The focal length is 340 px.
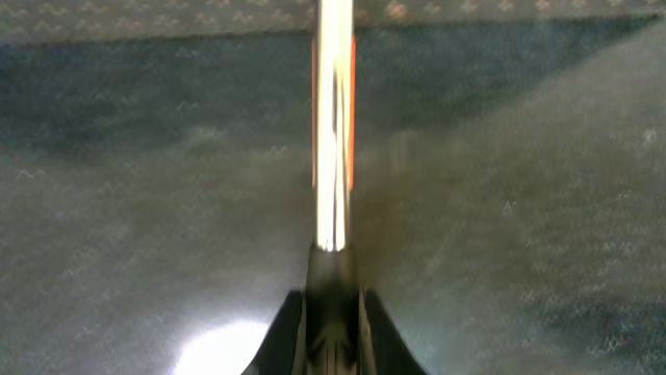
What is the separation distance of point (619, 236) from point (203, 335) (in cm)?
20.3

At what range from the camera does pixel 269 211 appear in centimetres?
17.0

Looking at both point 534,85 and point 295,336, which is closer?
point 295,336

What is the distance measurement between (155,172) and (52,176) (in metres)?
0.055

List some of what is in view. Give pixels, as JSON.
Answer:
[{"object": "hammer", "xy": [333, 124]}]

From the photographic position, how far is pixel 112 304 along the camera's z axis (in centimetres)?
16.4

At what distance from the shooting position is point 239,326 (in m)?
0.160

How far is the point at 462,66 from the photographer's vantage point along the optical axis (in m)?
0.177

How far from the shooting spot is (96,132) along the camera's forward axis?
0.593 feet

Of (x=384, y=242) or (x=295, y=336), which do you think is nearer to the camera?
(x=295, y=336)

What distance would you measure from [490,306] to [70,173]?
220 millimetres

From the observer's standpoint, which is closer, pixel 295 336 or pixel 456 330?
pixel 295 336

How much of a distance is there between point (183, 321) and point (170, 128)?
3.86 inches

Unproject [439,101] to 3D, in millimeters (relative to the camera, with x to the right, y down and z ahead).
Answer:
(56, -46, 174)

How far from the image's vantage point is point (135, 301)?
16.4 centimetres

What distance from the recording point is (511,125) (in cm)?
17.1

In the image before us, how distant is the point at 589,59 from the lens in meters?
0.176

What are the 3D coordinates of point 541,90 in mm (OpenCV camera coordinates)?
(108, -52, 174)
